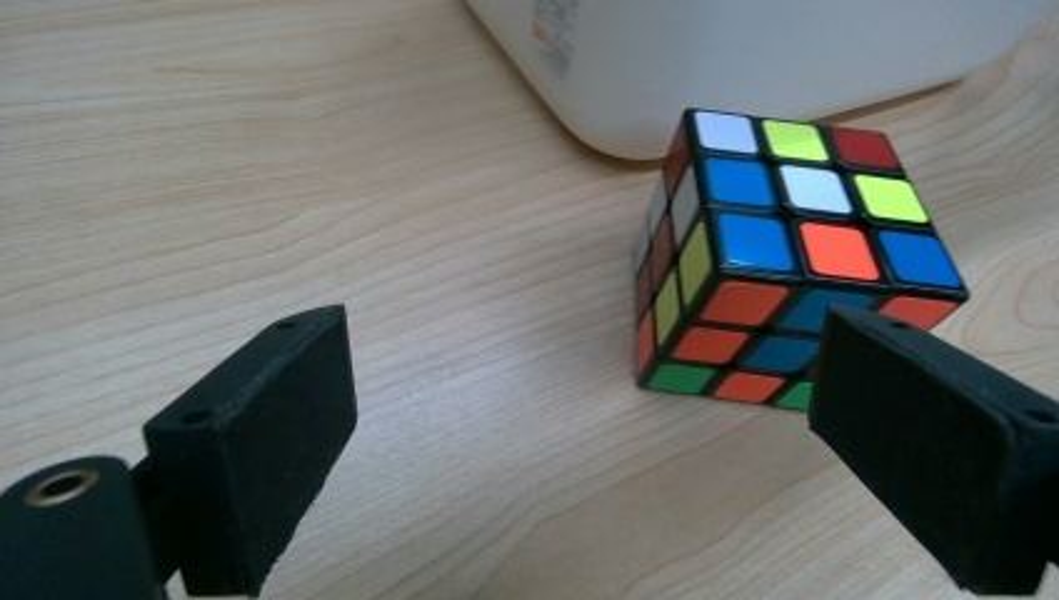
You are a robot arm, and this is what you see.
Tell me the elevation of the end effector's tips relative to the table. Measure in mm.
42
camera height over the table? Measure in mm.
138
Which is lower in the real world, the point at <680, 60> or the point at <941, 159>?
point at <941, 159>
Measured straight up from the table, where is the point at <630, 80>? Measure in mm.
43
